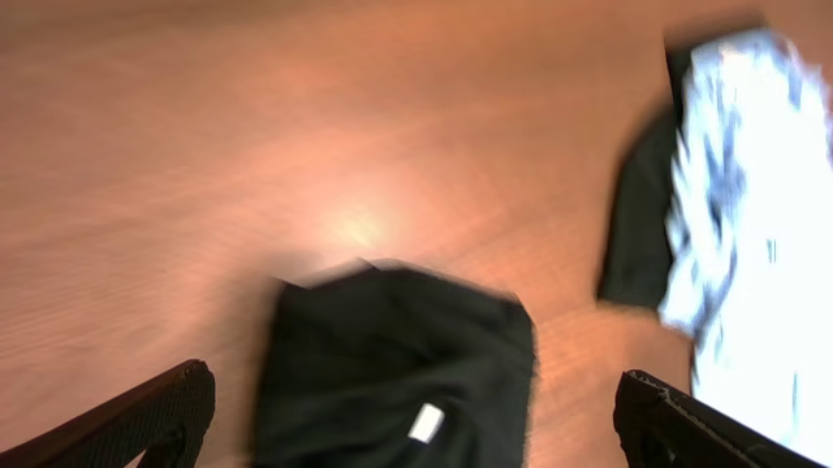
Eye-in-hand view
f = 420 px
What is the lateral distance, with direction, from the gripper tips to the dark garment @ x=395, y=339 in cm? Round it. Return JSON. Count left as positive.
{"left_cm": 2}

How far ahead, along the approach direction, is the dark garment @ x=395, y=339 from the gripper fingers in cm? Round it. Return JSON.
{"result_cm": 20}

